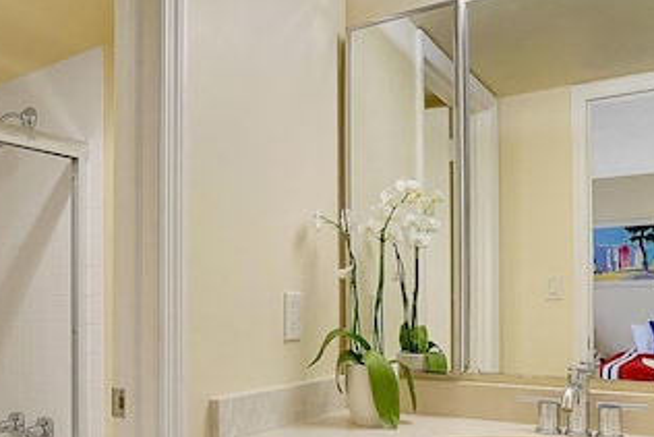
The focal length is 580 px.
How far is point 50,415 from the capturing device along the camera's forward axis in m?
2.22

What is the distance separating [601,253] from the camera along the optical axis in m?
1.39

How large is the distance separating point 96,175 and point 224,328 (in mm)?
1343

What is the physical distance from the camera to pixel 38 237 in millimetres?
2373

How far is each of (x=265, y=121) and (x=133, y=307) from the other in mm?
558

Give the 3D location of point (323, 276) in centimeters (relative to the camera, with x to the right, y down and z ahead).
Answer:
(-1, 17, 158)

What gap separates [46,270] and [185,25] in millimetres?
1545

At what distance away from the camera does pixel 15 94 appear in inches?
102

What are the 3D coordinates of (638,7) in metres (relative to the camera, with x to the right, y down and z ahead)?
(0.71, -0.47, 1.45)

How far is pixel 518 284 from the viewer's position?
1.48m

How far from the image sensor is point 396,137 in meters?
1.68

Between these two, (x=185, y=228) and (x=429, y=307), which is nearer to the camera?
(x=185, y=228)

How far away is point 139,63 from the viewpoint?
46.3 inches

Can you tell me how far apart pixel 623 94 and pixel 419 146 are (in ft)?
1.61

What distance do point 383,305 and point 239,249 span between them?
0.51 meters

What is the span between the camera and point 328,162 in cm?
166

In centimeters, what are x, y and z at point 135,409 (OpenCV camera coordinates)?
(-38, 37, 107)

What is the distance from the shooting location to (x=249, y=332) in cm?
129

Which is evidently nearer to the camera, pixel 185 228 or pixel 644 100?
pixel 185 228

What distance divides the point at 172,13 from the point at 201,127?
8.5 inches
